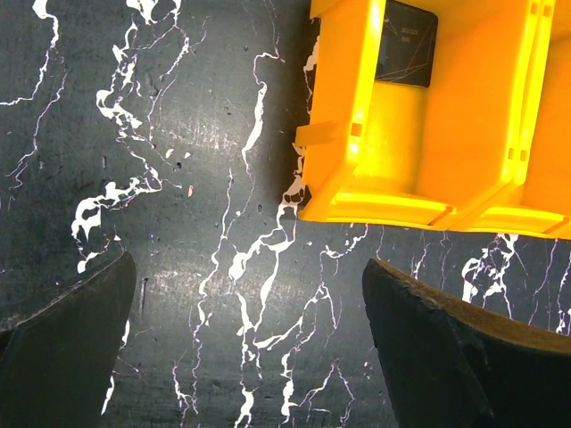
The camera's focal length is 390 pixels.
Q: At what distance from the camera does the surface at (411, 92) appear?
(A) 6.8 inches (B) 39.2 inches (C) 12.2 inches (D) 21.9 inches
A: C
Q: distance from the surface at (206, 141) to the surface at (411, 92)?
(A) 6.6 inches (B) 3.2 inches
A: A
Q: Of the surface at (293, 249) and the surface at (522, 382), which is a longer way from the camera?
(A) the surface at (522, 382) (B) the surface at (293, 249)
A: B
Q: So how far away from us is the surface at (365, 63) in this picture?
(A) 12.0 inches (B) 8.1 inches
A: B
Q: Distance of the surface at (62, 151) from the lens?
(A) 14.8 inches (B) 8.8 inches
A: B
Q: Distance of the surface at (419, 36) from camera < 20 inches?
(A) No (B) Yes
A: B
